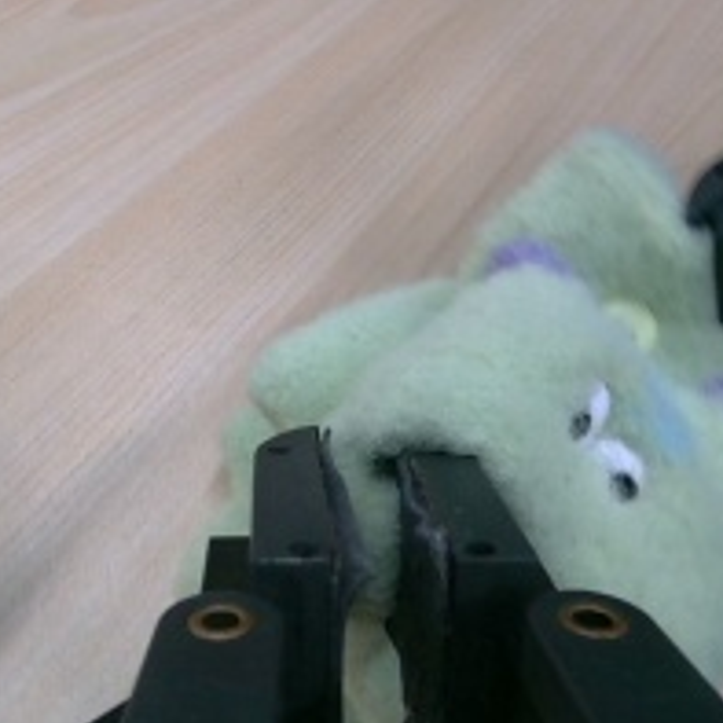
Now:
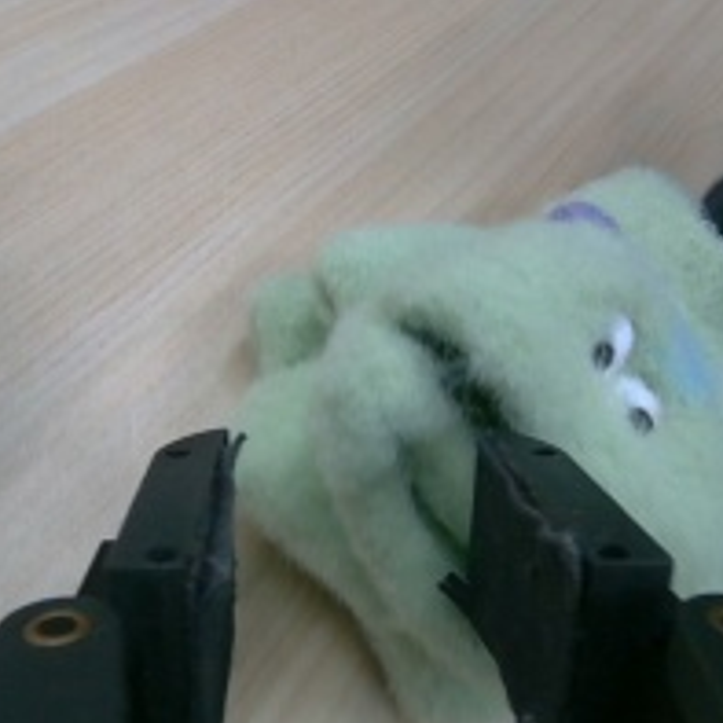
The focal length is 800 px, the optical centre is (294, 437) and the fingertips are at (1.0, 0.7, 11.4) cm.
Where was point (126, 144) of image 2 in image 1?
[91, 307]
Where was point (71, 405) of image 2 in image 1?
[57, 562]
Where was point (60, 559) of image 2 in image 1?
[56, 707]
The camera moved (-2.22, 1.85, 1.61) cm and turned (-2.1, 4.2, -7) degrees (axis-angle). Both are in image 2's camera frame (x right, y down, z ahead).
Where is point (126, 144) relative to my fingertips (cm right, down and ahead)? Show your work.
In image 1: (91, 307)
Lens distortion: small
Corrected for the turn = (91, 307) rotated by (2.1, -4.2, 7) degrees = (46, 246)
Disparity in y = 246 - 144 = 102 px
Pixels from centre = 246 - 437 = -191 px
Depth = (focal length * move down - pixels from centre * move ahead) / disparity = (800 * 1.85 - (-191) * 1.61) / 102 = (1480 - (-307.51)) / 102 = 1787.51 / 102 = 17.5 cm
Right of the camera = (x - centre x) * depth / focal length = (126 - 294) * 17.5 / 800 = -3.7 cm
Down from the camera = (y - centre y) * depth / focal length = (144 - 437) * 17.5 / 800 = -6.4 cm
From the fingertips = (right, down, depth) - fingertips = (-3.7, -6.4, 17.5) - (1.0, 0.7, 11.4) = (-4.7, -7.1, 6.1) cm
Between the fingers? no
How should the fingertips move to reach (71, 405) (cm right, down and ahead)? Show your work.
In image 1: (57, 562)
Lens distortion: small
Corrected for the turn = (57, 562) rotated by (2.1, -4.2, 7) degrees = (-19, 501)
Disparity in y = 501 - 405 = 96 px
Pixels from centre = 501 - 437 = 64 px
Depth = (focal length * move down - pixels from centre * move ahead) / disparity = (800 * 1.85 - 64 * 1.61) / 96 = (1480 - 103.04) / 96 = 1376.96 / 96 = 14.3 cm
Right of the camera = (x - centre x) * depth / focal length = (71 - 294) * 14.3 / 800 = -4.0 cm
Down from the camera = (y - centre y) * depth / focal length = (405 - 437) * 14.3 / 800 = -0.6 cm
From the fingertips = (right, down, depth) - fingertips = (-4.0, -0.6, 14.3) - (1.0, 0.7, 11.4) = (-5.0, -1.3, 2.9) cm
Between the fingers? no
